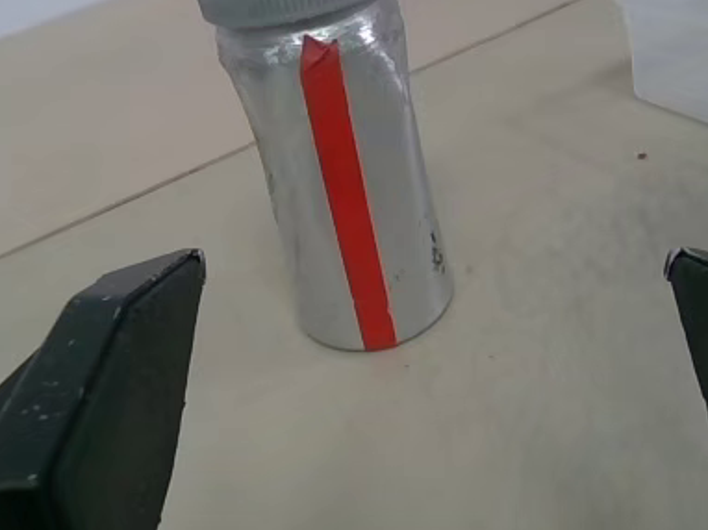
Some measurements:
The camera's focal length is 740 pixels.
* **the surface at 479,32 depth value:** 372mm.
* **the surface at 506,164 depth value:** 266mm.
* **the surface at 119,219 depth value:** 288mm.
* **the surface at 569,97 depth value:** 299mm.
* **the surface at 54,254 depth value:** 276mm.
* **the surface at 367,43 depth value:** 163mm.
